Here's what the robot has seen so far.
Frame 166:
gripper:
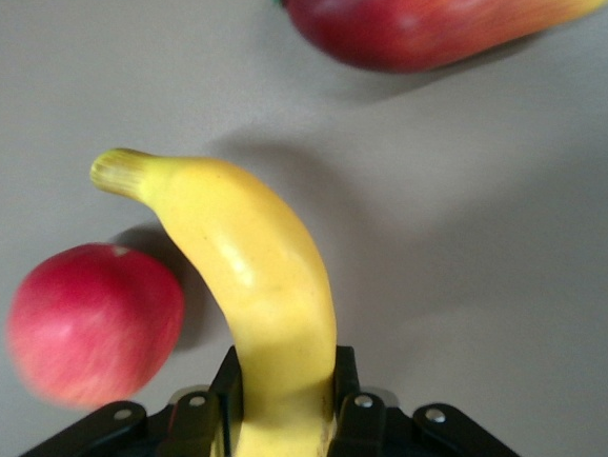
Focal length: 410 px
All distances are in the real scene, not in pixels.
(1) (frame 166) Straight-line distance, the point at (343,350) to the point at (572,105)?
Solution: roughly 14.7cm
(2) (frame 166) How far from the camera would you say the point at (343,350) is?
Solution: roughly 15.4cm
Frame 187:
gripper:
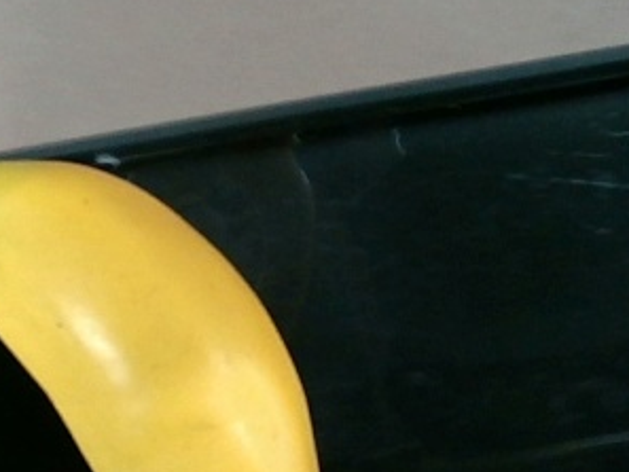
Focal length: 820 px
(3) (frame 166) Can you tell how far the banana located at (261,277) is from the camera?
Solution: roughly 12.8cm
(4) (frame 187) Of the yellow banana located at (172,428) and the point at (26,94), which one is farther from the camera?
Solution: the point at (26,94)
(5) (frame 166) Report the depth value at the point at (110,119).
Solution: roughly 22.4cm
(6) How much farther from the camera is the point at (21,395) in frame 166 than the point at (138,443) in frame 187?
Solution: 16.0cm
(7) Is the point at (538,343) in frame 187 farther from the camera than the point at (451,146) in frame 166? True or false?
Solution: true
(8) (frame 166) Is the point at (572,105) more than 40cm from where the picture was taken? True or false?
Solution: false
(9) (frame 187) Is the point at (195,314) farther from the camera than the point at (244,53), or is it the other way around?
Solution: the point at (244,53)
